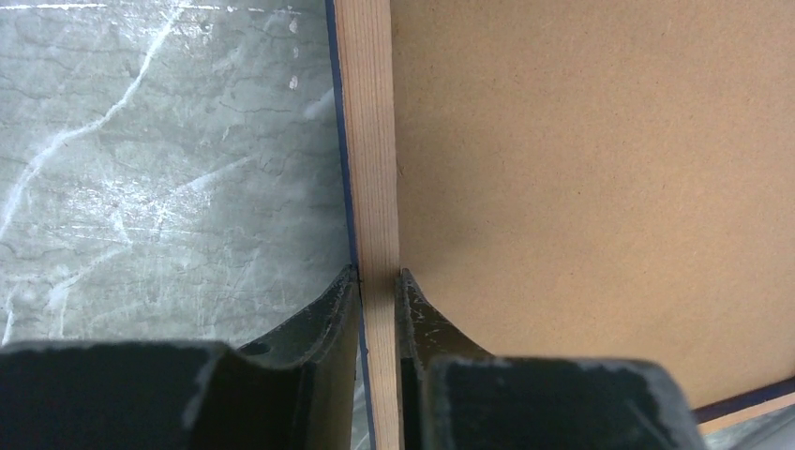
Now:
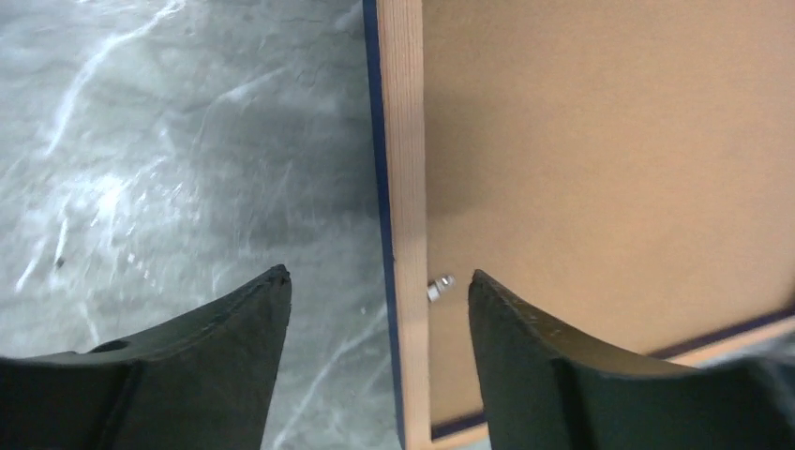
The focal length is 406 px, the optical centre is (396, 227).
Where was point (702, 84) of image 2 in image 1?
[701, 163]
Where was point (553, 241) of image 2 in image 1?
[542, 321]
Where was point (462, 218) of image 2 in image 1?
[443, 302]
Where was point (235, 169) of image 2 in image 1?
[198, 257]
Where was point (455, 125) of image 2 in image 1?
[434, 211]
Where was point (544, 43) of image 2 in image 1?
[529, 129]
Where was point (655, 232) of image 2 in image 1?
[653, 307]
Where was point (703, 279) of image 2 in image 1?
[706, 351]
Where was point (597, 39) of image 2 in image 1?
[587, 123]
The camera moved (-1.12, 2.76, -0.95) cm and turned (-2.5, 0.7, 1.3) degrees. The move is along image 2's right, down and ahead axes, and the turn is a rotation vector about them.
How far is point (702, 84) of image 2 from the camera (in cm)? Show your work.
Match in image 1: (701, 163)
Lens distortion: small
With the camera's turn undone = (701, 163) rotated by (2.5, -0.7, -1.3) degrees = (694, 139)
Disparity in y = 139 - 84 = 55 px
Pixels from centre = 139 - 227 = -88 px
Depth = (focal length * move down - pixels from centre * move ahead) / disparity = (406 * 2.76 - (-88) * (-0.95)) / 55 = (1120.56 - 83.6) / 55 = 1036.96 / 55 = 18.9 cm
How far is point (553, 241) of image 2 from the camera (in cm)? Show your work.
Match in image 1: (542, 321)
Lens distortion: small
With the camera's turn undone = (542, 321) rotated by (2.5, -0.7, -1.3) degrees = (537, 299)
Disparity in y = 299 - 241 = 58 px
Pixels from centre = 299 - 227 = 72 px
Depth = (focal length * move down - pixels from centre * move ahead) / disparity = (406 * 2.76 - 72 * (-0.95)) / 58 = (1120.56 - (-68.4)) / 58 = 1188.96 / 58 = 20.5 cm
